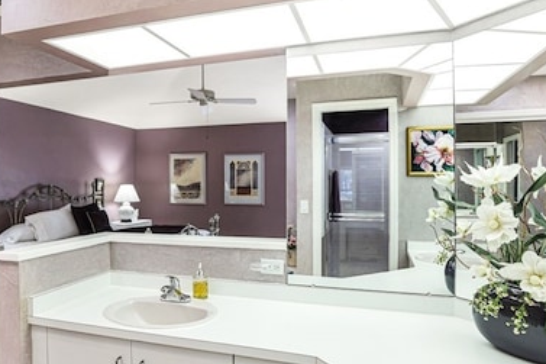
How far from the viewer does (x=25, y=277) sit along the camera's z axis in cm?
156

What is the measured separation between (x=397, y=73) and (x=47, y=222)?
3753 millimetres

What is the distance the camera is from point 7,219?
4048mm

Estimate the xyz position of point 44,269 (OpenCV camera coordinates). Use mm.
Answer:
(-1030, 390, 1660)

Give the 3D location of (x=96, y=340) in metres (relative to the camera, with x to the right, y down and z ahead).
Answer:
(-0.71, 0.63, 1.50)

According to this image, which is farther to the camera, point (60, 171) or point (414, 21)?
point (60, 171)

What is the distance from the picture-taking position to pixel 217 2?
1.33 meters

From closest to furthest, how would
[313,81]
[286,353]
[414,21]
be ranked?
[286,353]
[414,21]
[313,81]

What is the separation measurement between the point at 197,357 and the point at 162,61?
1.39m

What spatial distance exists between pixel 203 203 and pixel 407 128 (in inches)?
182

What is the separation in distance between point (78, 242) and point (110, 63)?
949 mm

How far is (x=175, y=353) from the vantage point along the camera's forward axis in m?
1.42

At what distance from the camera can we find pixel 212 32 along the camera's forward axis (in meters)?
1.64

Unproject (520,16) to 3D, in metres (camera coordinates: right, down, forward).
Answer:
(0.86, -0.58, 1.48)

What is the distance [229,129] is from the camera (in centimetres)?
618

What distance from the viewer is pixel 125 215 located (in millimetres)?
5637

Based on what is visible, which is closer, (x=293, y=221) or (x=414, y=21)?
(x=414, y=21)

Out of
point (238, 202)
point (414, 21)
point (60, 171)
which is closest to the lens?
point (414, 21)

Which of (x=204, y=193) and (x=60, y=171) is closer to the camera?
(x=60, y=171)

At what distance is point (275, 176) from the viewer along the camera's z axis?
6033 millimetres

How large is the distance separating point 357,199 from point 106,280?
1.37 metres

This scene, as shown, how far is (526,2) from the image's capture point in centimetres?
144

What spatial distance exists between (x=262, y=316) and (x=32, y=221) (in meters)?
3.39
